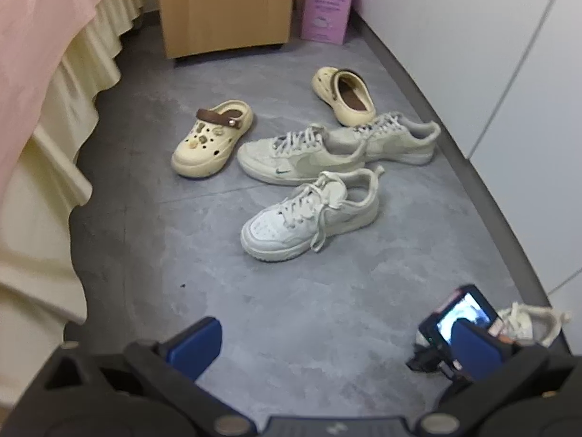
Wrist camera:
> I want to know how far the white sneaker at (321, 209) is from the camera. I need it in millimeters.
615 mm
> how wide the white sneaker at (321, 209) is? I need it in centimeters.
10.6 cm
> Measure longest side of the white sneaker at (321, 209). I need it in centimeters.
27.6 cm
